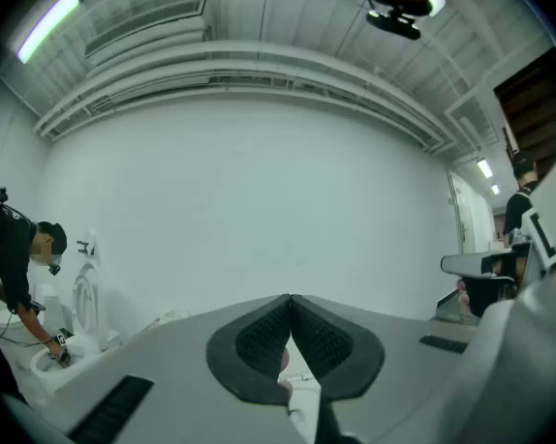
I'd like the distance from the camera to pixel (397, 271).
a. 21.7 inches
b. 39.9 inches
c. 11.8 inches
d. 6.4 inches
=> b
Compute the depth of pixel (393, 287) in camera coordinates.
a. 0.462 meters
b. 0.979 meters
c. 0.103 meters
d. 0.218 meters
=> b
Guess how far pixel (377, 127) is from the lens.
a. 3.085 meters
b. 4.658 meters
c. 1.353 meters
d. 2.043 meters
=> c
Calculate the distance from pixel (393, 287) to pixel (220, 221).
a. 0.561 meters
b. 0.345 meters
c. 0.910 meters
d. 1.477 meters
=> d
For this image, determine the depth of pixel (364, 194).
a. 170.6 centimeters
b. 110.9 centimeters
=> b
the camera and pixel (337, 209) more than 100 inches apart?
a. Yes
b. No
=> b
